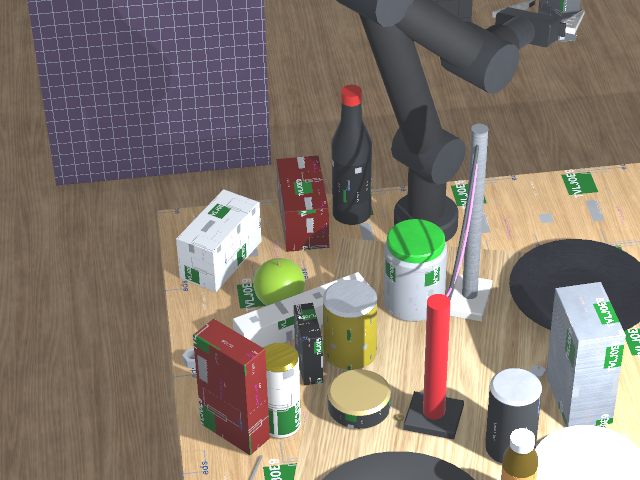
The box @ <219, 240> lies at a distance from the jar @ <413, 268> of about 0.29 meters.
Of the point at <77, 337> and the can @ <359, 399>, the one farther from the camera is the point at <77, 337>.
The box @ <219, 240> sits 2.38 meters from the camera.
